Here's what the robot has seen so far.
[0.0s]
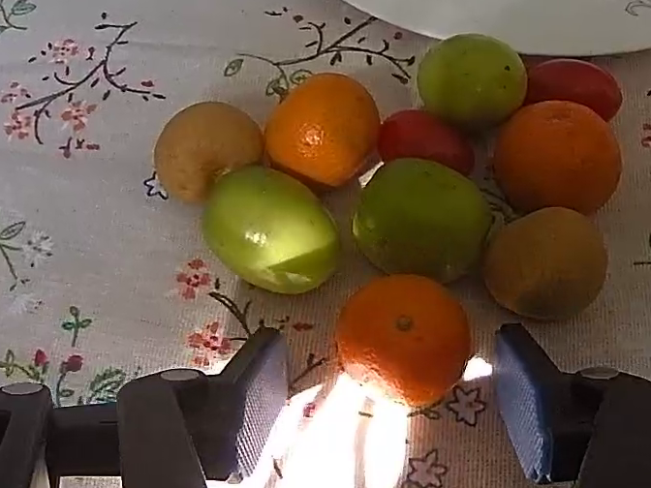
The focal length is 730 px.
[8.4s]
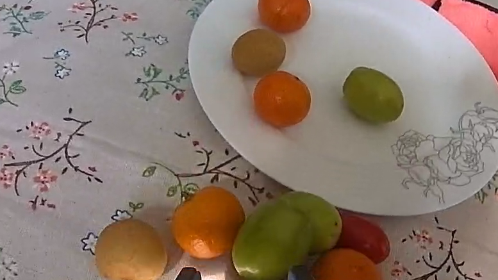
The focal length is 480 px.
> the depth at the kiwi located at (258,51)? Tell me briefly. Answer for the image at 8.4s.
Close to 26.1 cm.
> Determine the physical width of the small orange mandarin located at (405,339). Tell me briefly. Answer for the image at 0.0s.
Roughly 3.0 cm.
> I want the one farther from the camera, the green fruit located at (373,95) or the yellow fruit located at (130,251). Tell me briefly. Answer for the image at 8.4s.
Looks like the green fruit.
